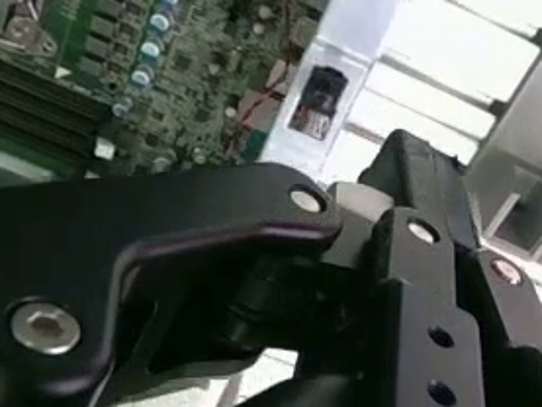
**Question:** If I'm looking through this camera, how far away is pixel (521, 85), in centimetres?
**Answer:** 36

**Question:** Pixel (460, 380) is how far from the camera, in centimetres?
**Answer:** 9

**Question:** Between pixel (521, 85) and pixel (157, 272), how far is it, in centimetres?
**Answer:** 30

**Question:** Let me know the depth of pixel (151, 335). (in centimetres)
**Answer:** 10

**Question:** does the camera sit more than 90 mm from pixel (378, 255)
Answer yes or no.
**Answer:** Yes.

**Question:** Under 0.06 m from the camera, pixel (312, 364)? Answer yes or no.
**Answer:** No.

